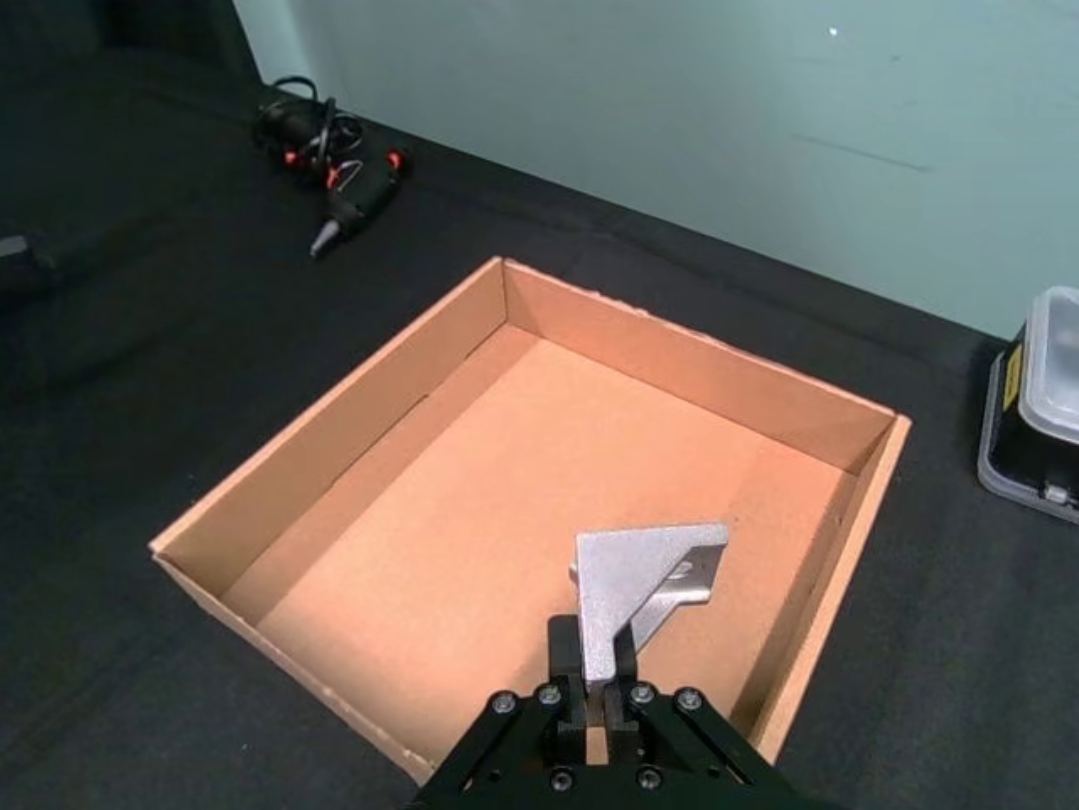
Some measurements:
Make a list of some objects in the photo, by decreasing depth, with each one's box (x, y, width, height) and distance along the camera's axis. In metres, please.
- black soldering iron: [310, 148, 100, 110], 0.418 m
- brown cardboard box: [152, 258, 757, 523], 0.265 m
- black plastic container: [978, 287, 101, 236], 0.263 m

